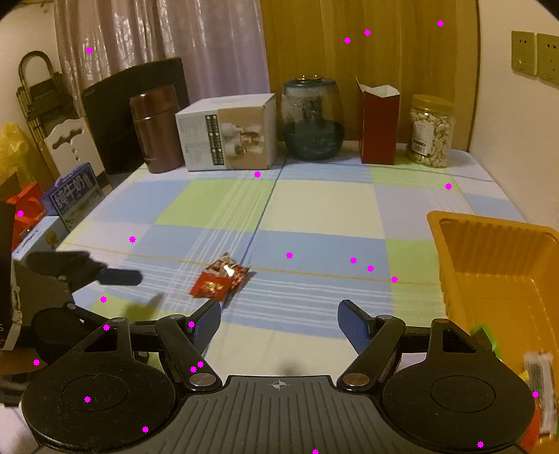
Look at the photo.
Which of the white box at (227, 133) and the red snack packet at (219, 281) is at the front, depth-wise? the red snack packet
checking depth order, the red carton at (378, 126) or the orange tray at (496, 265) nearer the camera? the orange tray
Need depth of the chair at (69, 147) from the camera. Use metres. about 1.020 meters
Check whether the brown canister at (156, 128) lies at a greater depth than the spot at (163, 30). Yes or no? no
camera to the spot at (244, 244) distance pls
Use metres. about 0.344 meters
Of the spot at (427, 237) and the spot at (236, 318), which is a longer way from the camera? the spot at (427, 237)
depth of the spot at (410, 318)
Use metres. about 0.228 meters
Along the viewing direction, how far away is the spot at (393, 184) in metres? about 0.421 meters
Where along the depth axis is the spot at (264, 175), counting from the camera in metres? about 0.488 meters
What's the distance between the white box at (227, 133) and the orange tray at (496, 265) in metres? about 0.489 meters
